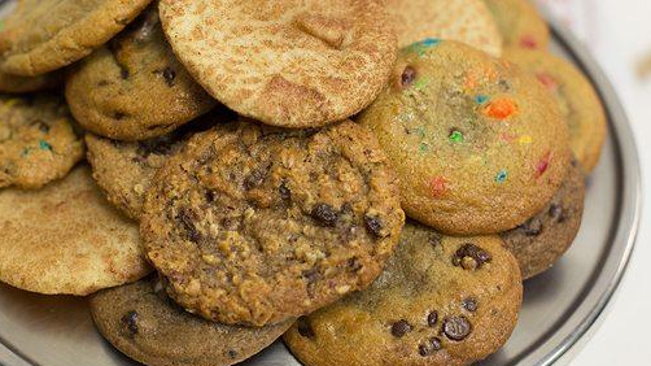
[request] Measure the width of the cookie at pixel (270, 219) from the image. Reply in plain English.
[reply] About 79 millimetres, judging by the image.
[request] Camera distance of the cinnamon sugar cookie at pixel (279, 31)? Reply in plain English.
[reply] Around 420 millimetres.
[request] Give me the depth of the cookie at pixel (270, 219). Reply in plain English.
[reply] It's roughly 401 millimetres from the lens.
